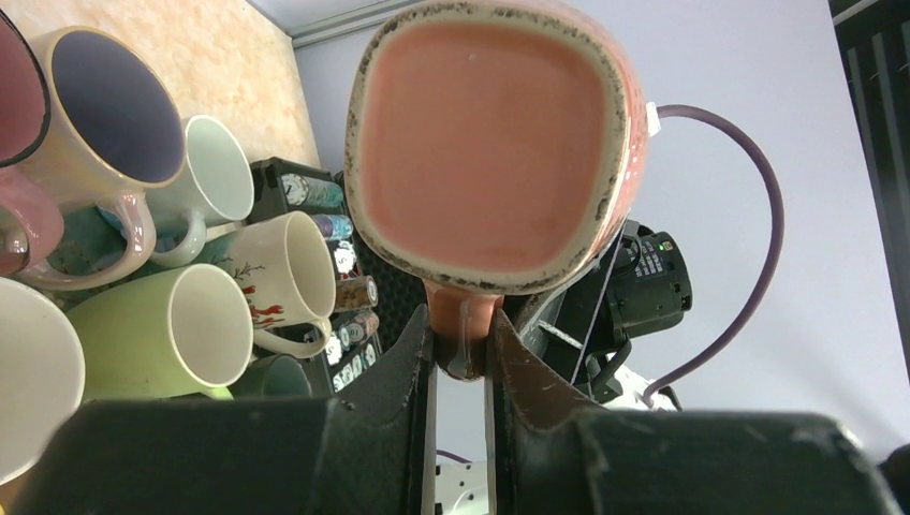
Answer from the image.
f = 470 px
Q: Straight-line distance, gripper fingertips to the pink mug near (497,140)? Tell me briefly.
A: The gap between the jaw tips and the pink mug near (497,140) is about 7 cm.
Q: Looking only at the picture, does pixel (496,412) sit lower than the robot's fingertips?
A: Yes.
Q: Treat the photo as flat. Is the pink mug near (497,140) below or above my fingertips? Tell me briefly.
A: The pink mug near (497,140) appears above the fingertips in the photo.
